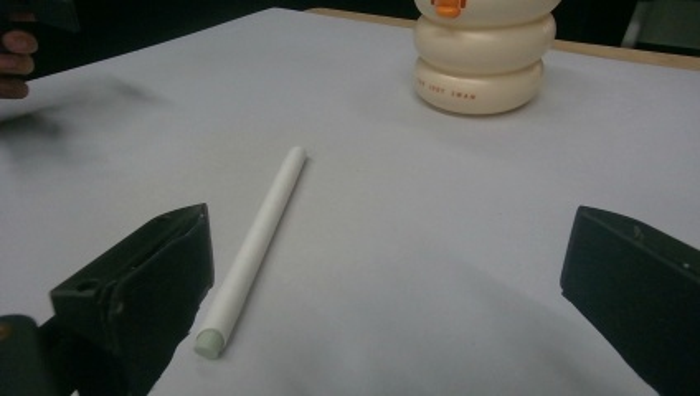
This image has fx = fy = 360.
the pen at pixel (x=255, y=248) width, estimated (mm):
13
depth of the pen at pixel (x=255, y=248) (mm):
184
